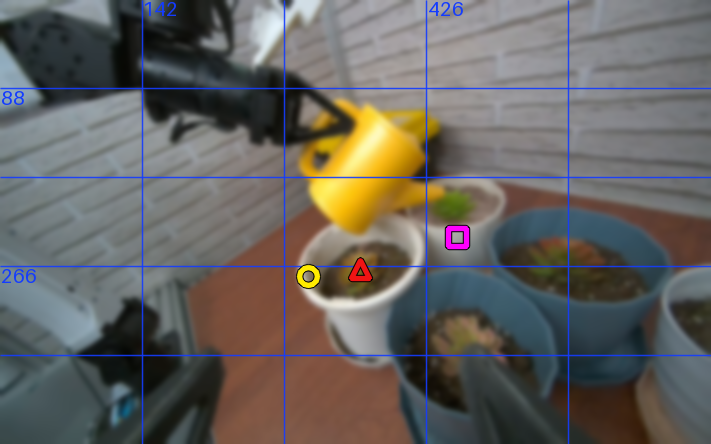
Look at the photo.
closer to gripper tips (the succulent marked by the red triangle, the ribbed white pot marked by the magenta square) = the succulent
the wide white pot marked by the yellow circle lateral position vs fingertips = left: 5 cm
